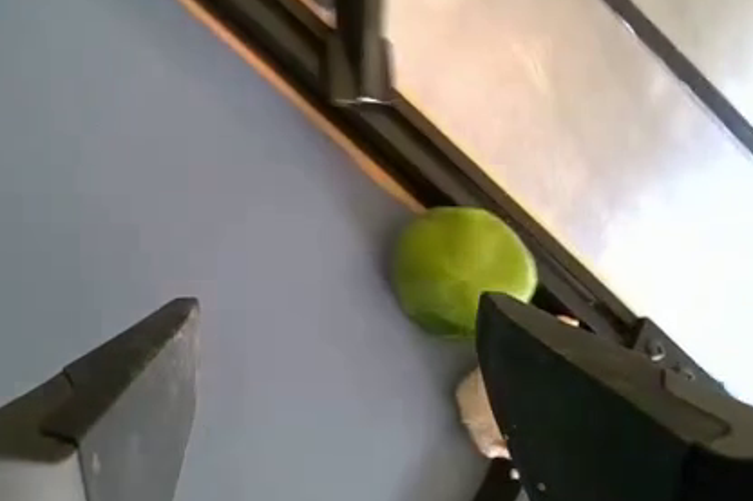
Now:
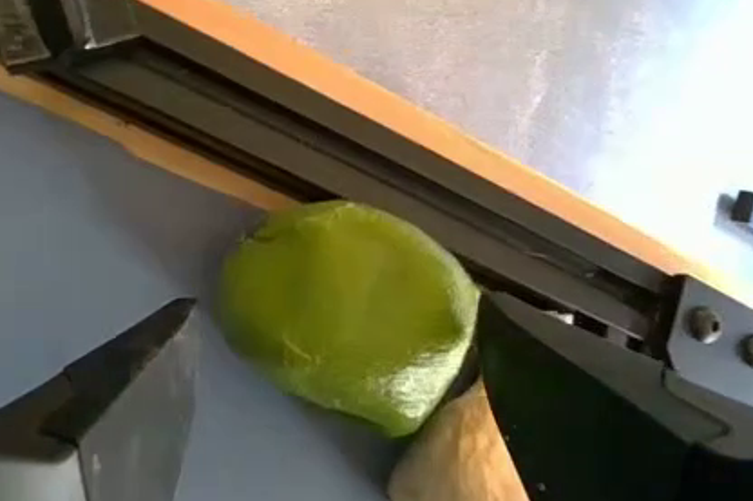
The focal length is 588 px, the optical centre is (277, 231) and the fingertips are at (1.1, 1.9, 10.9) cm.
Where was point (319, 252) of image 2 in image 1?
[466, 229]
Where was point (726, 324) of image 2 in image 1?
[666, 352]
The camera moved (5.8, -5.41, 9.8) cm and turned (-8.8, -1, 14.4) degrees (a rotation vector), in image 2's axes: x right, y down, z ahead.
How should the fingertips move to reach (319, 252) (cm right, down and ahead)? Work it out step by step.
In image 1: (466, 229)
Lens distortion: small
With the camera's turn undone = (466, 229) rotated by (8.8, 1, -14.4) degrees = (463, 89)
Disparity in y = 89 - 252 = -163 px
Pixels from centre = 89 - 231 = -142 px
Depth = (focal length * move down - pixels from centre * move ahead) / disparity = (588 * (-5.41) - (-142) * 9.8) / (-163) = (-3181.08 - (-1391.6)) / (-163) = -1789.48 / (-163) = 11.0 cm
Right of the camera = (x - centre x) * depth / focal length = (319 - 277) * 11.0 / 588 = 0.8 cm
Down from the camera = (y - centre y) * depth / focal length = (252 - 231) * 11.0 / 588 = 0.4 cm
From the fingertips = (right, down, depth) - fingertips = (0.8, 0.4, 11.0) - (1.1, 1.9, 10.9) = (-0.3, -1.5, 0.1) cm
Between the fingers? maybe
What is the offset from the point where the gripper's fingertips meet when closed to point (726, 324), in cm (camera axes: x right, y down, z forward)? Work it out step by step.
In image 1: (666, 352)
Lens distortion: small
With the camera's turn undone = (666, 352) rotated by (8.8, 1, -14.4) degrees = (685, 160)
Disparity in y = 160 - 324 = -164 px
Pixels from centre = 160 - 231 = -71 px
Depth = (focal length * move down - pixels from centre * move ahead) / disparity = (588 * (-5.41) - (-71) * 9.8) / (-164) = (-3181.08 - (-695.8)) / (-164) = -2485.28 / (-164) = 15.2 cm
Right of the camera ≈ 11.8 cm
Down from the camera ≈ 2.4 cm
From the fingertips = (right, down, depth) - fingertips = (11.8, 2.4, 15.2) - (1.1, 1.9, 10.9) = (10.7, 0.5, 4.3) cm
Between the fingers? no
